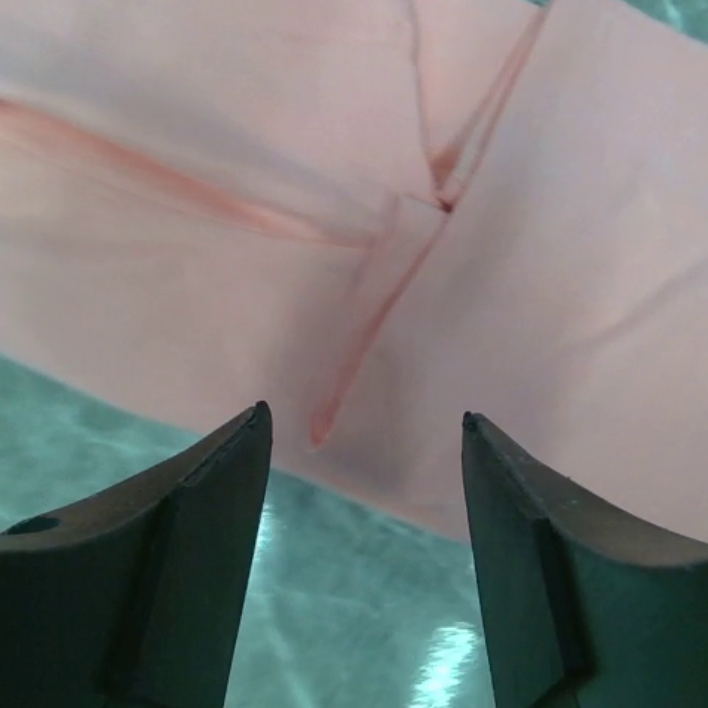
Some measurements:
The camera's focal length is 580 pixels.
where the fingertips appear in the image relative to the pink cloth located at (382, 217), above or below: below
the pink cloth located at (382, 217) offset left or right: 2 mm to the right
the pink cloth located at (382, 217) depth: 237 mm
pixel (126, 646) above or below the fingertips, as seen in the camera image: below
